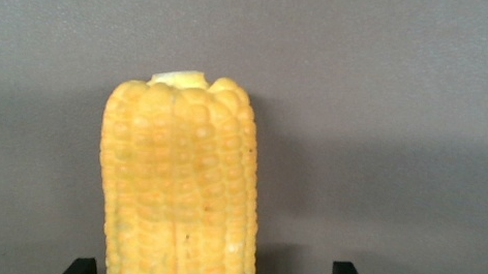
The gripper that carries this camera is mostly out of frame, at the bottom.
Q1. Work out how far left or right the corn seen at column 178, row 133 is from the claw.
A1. 0.9 centimeters to the left

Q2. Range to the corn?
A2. 11.5 centimeters

